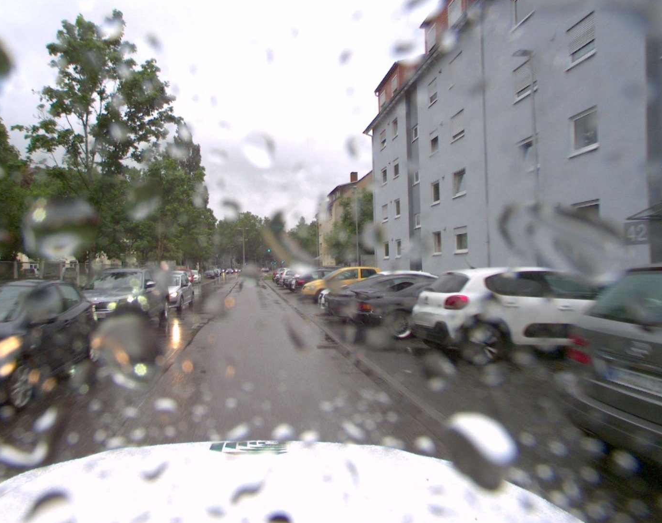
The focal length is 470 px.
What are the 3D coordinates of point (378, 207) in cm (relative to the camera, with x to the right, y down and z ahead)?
(336, -417, 3801)

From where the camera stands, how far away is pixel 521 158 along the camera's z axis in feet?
64.0

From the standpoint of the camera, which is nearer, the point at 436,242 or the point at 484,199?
the point at 484,199

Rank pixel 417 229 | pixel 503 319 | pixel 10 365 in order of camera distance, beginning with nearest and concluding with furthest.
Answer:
pixel 10 365
pixel 503 319
pixel 417 229

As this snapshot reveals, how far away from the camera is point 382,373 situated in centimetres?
687

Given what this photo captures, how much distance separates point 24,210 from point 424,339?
54.7 feet

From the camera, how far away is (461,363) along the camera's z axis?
24.8 ft

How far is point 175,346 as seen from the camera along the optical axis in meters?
8.74

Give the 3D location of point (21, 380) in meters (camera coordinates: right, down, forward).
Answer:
(-3.41, 1.30, 4.59)

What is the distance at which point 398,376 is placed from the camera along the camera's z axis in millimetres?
6700

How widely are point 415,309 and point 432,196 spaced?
19953mm

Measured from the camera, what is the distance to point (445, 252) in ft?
85.5

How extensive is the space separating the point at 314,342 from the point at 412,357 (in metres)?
2.33

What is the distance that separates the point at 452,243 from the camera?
25.2 m

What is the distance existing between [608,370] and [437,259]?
23.8 m

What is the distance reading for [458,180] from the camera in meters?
24.9

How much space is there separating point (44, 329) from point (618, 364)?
561 cm

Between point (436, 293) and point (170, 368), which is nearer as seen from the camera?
point (170, 368)

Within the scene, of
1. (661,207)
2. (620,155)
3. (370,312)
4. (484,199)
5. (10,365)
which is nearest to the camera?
(10,365)

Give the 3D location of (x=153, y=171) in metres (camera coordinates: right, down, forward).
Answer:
(-12.00, -6.01, 29.69)

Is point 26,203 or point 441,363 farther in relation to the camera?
point 26,203

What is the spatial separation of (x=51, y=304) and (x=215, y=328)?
5472mm

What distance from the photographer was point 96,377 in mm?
7113
